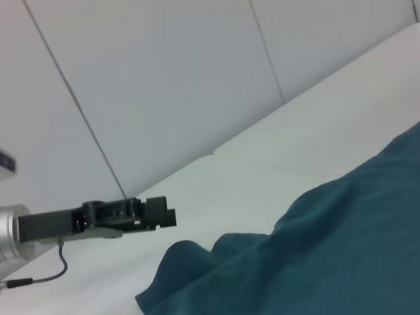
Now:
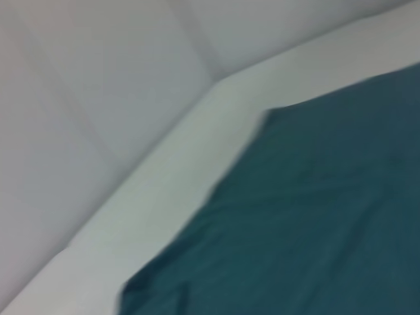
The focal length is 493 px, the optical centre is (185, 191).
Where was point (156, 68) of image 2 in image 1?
out of view
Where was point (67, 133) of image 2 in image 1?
[239, 40]
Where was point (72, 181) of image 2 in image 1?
[229, 92]
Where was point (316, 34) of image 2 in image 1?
out of view
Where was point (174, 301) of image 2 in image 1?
[322, 245]
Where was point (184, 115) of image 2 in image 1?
[364, 52]
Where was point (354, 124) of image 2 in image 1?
out of view
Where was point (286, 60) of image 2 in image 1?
out of view
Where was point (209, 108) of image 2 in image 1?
[397, 51]
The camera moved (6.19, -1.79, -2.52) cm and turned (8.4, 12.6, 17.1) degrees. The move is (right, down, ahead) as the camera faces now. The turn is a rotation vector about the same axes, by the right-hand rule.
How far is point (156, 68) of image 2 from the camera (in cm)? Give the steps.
In image 1: out of view, so can't triangulate
Estimated depth ≈ 113.0 cm
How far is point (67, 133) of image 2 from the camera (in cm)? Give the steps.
In image 1: (239, 40)
Lens distortion: small
With the camera's turn undone = (239, 40) rotated by (-8.4, -12.6, -17.1) degrees = (96, 121)
Shift in x = 96 - 67 = 29 px
Pixels from centre = 96 - 185 = -89 px
Depth = (focal length × move right - pixels from centre × move ahead) / shift = (493 × 6.19 - (-89) × (-2.52)) / 29 = (3051.67 - 224.28) / 29 = 2827.39 / 29 = 97.5 cm
